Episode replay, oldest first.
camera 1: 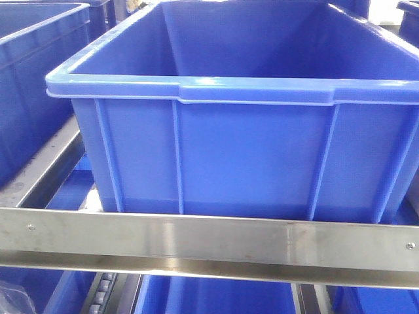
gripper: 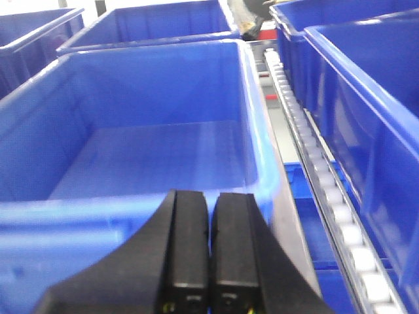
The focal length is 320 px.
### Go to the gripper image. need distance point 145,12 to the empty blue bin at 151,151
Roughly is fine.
Roughly 0.59 m

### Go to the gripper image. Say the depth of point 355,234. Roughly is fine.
Roughly 0.39 m

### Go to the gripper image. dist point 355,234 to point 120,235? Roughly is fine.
Roughly 0.30 m

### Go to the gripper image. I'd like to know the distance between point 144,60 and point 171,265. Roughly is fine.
Roughly 0.53 m

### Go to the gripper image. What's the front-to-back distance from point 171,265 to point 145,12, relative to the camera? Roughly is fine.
Roughly 0.90 m

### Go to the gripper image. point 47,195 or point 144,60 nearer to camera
Point 47,195

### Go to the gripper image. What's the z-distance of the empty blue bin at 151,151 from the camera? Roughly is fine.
Roughly 0.57 m

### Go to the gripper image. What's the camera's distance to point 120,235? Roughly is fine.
Roughly 0.22 m

